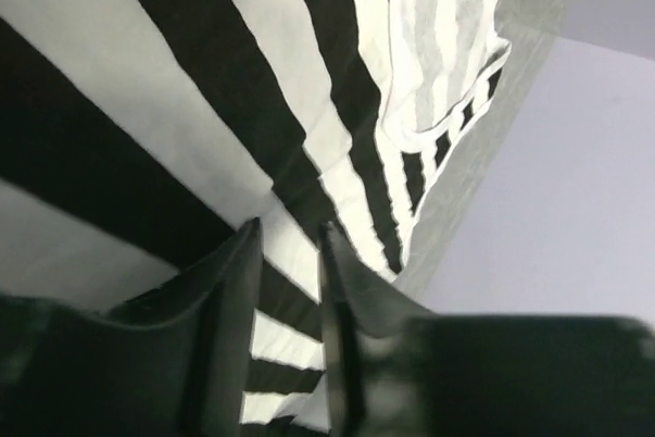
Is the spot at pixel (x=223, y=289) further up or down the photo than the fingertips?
Down.
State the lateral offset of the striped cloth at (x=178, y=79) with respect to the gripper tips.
0.023 metres to the left.
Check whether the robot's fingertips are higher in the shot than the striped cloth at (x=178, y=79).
No.
